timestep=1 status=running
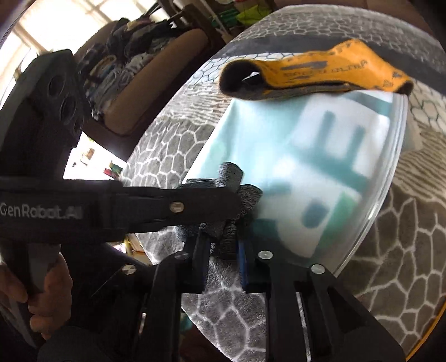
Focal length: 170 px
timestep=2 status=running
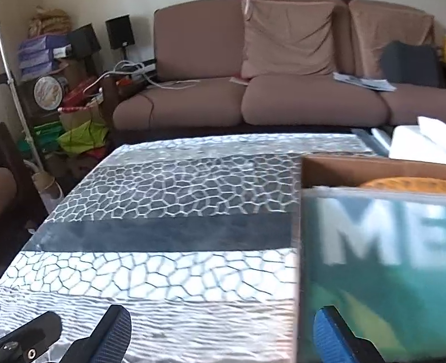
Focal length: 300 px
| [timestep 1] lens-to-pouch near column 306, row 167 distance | 4in |
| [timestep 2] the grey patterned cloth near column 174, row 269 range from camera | 17in |
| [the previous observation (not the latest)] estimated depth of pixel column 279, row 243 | 4in |
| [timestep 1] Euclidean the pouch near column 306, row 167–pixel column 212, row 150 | 4in |
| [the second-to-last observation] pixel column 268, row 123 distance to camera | 5in |
